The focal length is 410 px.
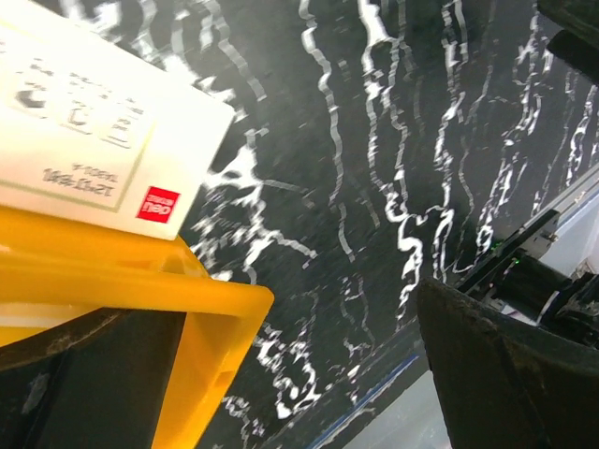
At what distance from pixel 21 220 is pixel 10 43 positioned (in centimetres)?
5.8

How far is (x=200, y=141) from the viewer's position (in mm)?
179

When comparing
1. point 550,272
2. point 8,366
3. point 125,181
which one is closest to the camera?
point 8,366

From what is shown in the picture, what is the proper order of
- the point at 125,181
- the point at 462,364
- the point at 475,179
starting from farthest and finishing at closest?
the point at 475,179, the point at 125,181, the point at 462,364

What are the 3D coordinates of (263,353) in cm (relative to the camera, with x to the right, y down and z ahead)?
(-2.5, 8.8, 27.6)

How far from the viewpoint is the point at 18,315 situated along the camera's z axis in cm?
16.3

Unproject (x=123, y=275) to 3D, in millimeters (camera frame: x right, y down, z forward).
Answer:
(-45, 13, 103)

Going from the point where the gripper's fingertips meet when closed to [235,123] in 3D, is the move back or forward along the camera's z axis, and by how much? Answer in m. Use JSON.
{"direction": "forward", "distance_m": 0.036}

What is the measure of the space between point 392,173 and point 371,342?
6.69 inches

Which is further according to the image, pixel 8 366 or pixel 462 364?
pixel 462 364

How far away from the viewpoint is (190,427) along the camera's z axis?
147 millimetres

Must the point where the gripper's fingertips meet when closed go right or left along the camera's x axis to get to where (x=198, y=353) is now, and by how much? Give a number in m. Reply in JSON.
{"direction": "left", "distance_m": 0.036}

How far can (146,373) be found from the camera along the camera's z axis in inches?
4.38

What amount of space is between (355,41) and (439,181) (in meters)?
0.14

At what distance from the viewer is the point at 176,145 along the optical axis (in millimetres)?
173

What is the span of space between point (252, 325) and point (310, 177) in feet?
0.36

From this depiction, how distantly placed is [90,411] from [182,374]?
0.07 metres

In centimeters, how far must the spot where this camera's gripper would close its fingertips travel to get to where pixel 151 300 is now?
5.6

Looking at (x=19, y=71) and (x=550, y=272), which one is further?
(x=550, y=272)

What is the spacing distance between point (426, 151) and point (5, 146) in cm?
23.6

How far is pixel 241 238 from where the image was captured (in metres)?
0.22

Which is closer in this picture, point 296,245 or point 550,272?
point 296,245

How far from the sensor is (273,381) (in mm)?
299

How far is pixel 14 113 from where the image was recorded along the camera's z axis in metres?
0.14

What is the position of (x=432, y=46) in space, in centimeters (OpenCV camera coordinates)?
(7.8, -10.5, 23.6)

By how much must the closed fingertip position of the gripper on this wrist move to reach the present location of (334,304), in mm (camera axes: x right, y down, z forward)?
(26, 40, 149)

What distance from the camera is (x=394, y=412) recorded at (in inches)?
18.94
